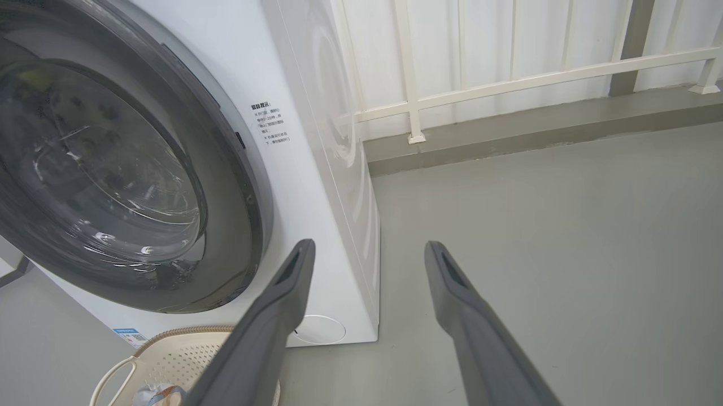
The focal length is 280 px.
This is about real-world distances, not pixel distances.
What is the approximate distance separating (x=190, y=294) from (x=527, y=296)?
623 mm

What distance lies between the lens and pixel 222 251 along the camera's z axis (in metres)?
0.37

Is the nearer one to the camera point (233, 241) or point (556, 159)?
point (233, 241)

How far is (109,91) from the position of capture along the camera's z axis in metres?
0.30

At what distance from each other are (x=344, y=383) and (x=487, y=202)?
2.119ft

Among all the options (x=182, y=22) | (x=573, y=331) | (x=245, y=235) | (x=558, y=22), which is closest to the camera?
(x=182, y=22)

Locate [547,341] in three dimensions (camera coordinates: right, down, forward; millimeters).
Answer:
(332, 244, 480)

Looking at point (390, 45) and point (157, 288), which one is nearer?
point (157, 288)

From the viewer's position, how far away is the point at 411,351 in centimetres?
52.5

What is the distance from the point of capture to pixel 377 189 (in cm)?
108.1

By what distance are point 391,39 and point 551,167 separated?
71.1 cm

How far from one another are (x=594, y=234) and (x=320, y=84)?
2.361 ft

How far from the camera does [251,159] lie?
29.9 centimetres

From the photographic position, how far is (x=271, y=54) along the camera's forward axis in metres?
0.26

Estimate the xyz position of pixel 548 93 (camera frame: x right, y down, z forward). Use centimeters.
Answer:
(75.8, -44.2, 108.5)

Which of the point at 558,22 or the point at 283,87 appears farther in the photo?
the point at 558,22

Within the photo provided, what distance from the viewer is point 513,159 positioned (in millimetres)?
1040

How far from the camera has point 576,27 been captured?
2.916 ft

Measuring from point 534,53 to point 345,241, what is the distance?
1021 millimetres

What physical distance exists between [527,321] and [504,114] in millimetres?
923

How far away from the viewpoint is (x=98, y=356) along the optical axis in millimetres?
687

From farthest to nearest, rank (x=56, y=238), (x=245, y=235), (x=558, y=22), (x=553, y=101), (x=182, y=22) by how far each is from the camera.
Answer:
1. (x=553, y=101)
2. (x=558, y=22)
3. (x=56, y=238)
4. (x=245, y=235)
5. (x=182, y=22)

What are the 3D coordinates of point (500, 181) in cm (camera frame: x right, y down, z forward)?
(47.8, -7.4, 93.4)
